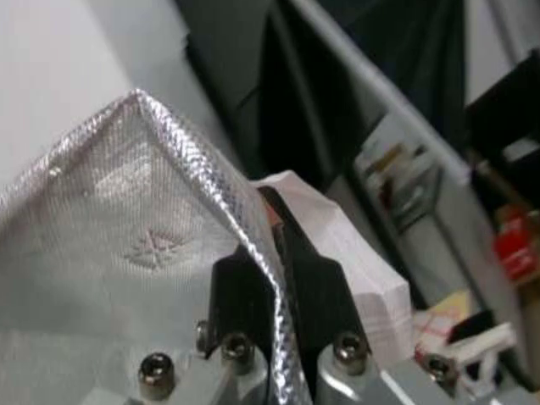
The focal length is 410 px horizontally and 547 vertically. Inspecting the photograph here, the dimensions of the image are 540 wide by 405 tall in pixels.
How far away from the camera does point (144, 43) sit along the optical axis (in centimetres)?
99.5

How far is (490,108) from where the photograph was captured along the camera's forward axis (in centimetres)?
240.8

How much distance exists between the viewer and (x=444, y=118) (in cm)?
115.6

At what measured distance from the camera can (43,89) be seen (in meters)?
0.97

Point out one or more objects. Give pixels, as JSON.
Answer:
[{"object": "bag", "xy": [80, 265]}]

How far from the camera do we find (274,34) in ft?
3.52

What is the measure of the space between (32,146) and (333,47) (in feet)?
2.69

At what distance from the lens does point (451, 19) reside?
1.17m

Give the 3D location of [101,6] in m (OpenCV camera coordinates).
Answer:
(-0.385, -0.335, 0.922)

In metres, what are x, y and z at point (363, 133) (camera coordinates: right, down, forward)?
(0.272, -0.151, 1.249)

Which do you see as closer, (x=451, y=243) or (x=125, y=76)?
(x=125, y=76)

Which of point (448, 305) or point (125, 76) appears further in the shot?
point (448, 305)

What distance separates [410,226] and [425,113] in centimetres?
64.9

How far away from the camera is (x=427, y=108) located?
1159 millimetres

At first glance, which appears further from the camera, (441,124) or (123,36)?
(441,124)

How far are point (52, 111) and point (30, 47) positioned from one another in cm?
12.3

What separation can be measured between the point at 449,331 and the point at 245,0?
2.918 feet

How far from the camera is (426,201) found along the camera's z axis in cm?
176.8
